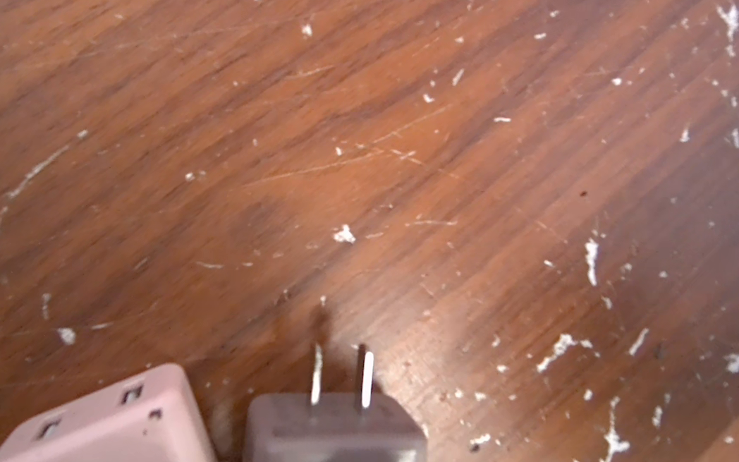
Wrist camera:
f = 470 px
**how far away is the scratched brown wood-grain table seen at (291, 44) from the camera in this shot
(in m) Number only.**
0.117

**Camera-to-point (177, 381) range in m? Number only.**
0.101

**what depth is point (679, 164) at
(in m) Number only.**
0.166

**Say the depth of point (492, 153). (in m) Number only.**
0.141

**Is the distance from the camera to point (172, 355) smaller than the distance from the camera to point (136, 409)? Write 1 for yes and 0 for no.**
0

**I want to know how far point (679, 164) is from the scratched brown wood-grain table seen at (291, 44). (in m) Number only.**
0.130

